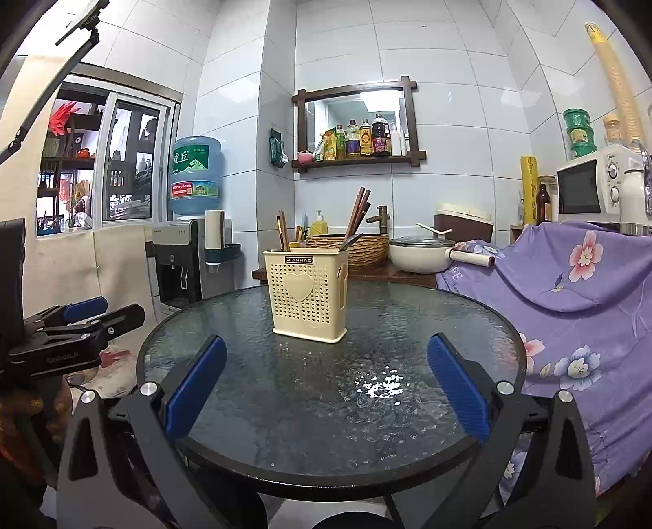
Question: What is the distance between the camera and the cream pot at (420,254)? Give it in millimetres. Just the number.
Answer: 889

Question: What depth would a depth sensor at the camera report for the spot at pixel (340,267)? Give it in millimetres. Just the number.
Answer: 411

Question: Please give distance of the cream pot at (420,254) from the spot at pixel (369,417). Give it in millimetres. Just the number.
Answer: 751

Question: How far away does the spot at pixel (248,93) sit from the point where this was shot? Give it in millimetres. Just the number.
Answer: 1073

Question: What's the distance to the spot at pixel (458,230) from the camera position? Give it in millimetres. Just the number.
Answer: 1002

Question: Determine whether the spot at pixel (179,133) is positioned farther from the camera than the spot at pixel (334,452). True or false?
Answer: true

